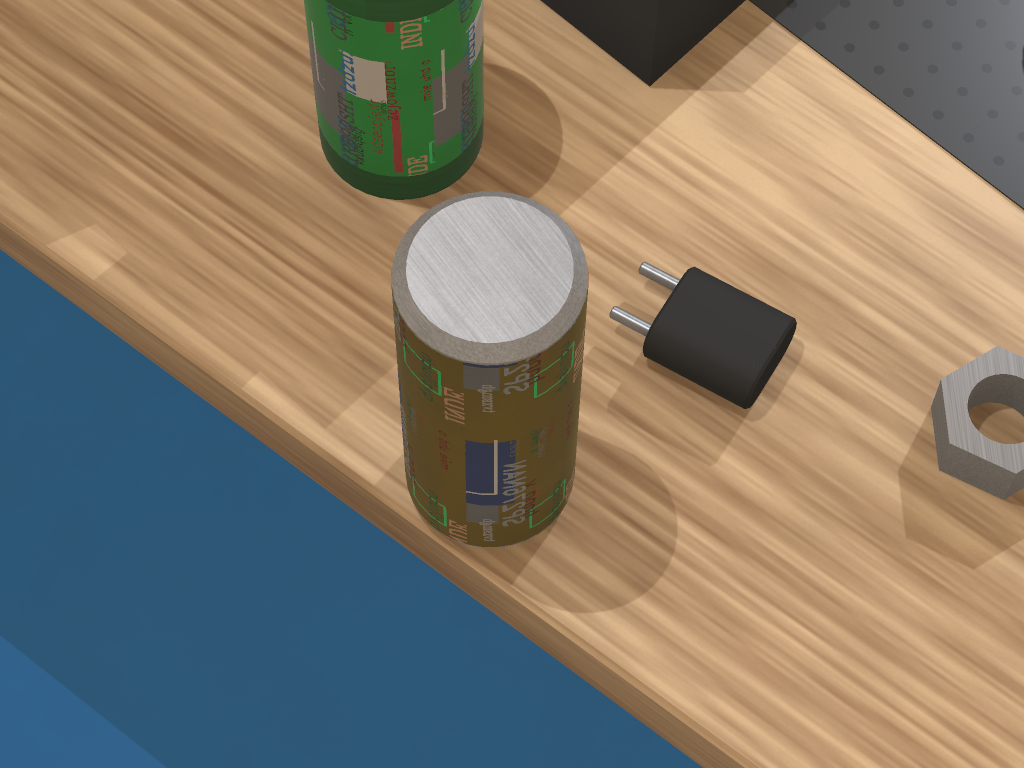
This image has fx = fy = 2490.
distance from camera to the can at x=489, y=365? 659 mm
The plug at x=713, y=334: more than 1000 mm from the lens or not? (yes/no) no
Give the depth of the surface at x=513, y=385 relative to the camera. 671 mm
How much farther away does the surface at x=1006, y=463 sit than the surface at x=529, y=283? 103 mm
